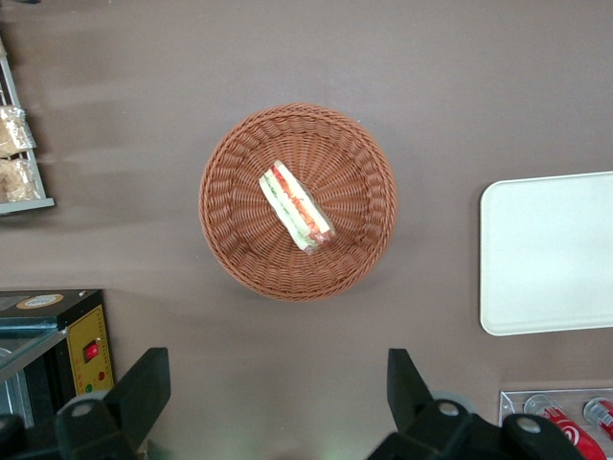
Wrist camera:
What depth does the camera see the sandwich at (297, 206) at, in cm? 50.3 cm or so.
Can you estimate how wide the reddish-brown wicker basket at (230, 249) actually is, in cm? Maybe 29.1 cm.
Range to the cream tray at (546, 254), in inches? Its depth is about 24.1 in.
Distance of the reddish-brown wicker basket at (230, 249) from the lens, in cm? The reddish-brown wicker basket at (230, 249) sits about 58.3 cm away.
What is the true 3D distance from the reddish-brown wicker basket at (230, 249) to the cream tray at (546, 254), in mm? Around 519 mm, point to point.
